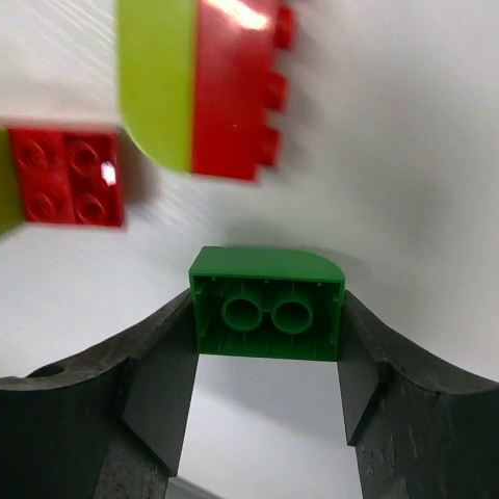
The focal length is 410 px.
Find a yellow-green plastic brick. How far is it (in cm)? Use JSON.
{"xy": [155, 28], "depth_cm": 9.6}
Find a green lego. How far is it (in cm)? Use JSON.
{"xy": [266, 301], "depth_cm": 13.2}
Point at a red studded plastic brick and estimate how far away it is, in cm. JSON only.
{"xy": [240, 33], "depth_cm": 9.7}
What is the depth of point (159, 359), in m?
0.083
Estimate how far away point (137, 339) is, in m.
0.095
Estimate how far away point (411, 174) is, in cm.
14.0
